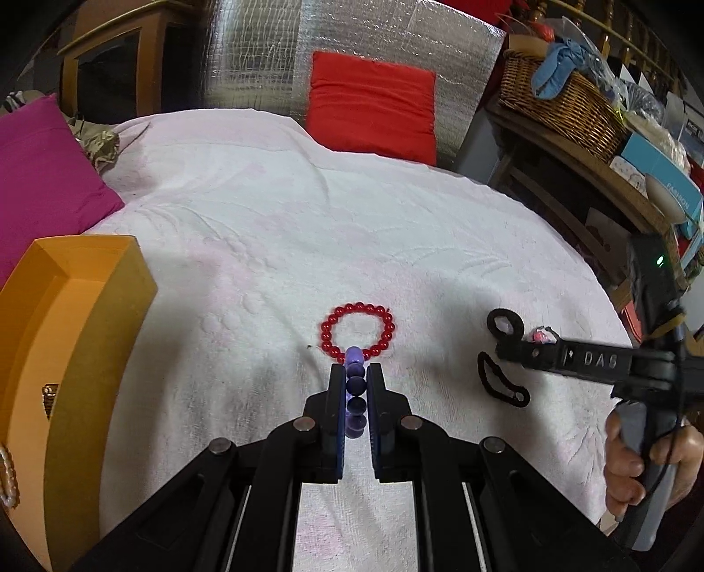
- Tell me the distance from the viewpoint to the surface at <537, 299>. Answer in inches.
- Depth: 12.0 inches.
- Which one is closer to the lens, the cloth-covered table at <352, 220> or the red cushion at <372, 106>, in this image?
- The cloth-covered table is closer to the camera.
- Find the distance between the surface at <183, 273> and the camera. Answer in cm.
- 22.3 centimeters.
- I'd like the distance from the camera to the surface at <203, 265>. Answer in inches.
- The depth is 9.2 inches.
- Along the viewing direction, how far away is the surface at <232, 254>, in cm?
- About 24.8 centimeters from the camera.
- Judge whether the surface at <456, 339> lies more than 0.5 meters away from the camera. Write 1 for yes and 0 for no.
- 0
